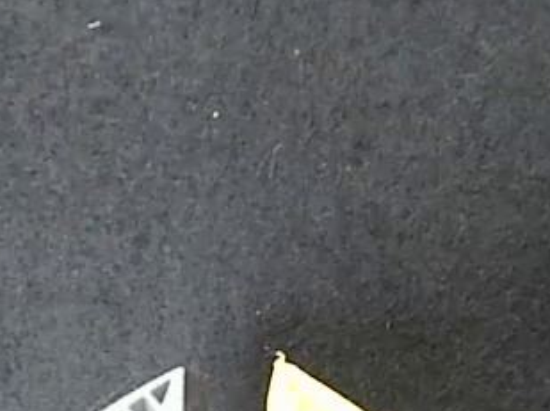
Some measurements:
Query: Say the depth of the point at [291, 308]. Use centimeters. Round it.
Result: ~13 cm
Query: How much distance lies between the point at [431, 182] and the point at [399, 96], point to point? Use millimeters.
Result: ~14 mm
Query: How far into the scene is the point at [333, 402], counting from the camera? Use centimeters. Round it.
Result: ~11 cm
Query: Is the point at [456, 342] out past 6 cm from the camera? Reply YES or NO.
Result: YES
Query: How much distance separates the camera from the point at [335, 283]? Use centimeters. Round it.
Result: ~13 cm
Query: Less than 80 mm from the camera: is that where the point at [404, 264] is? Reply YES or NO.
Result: NO
